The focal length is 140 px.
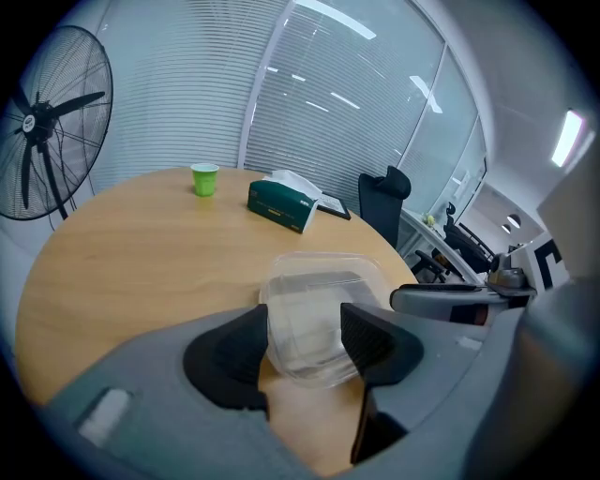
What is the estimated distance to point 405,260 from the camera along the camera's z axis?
80.09 inches

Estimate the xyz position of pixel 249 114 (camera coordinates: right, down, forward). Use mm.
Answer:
(-243, -576, 513)

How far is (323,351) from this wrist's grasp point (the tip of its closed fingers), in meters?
0.074

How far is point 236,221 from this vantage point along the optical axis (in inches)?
11.64

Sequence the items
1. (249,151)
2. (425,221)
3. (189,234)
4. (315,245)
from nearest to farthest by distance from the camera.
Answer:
(189,234)
(315,245)
(249,151)
(425,221)

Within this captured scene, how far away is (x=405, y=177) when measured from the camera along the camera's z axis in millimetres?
774

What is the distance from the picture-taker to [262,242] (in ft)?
0.897

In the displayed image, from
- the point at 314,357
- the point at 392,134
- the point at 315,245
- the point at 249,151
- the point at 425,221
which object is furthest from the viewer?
the point at 425,221

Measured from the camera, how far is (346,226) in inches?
18.07

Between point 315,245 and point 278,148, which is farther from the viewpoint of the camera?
point 278,148

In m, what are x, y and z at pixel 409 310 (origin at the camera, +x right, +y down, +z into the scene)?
(0.102, 0.069, 0.107)

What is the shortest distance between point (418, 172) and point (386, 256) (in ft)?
4.094

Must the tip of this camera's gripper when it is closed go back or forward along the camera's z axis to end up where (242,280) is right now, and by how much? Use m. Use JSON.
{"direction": "forward", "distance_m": 0.086}

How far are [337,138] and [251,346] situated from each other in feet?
3.100

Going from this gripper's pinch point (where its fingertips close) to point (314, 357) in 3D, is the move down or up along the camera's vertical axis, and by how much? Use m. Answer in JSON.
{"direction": "down", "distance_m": 0.074}

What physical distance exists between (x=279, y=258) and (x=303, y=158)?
696 mm

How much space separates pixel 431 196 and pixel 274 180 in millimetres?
1968

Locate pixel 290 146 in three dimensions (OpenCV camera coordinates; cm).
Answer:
(-6.4, -49.3, 68.2)

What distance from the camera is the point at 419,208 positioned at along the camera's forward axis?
1402 millimetres

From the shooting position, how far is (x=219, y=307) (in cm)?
15.5

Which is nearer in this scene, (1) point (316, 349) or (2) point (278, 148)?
(1) point (316, 349)

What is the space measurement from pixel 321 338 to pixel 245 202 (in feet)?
1.196

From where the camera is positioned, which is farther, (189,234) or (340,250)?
(340,250)

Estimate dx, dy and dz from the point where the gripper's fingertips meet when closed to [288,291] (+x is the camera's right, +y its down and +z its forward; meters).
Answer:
(-0.024, 0.008, 0.048)

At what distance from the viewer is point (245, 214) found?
32.7 centimetres

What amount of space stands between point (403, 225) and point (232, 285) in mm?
2048

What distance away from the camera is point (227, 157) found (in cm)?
61.0
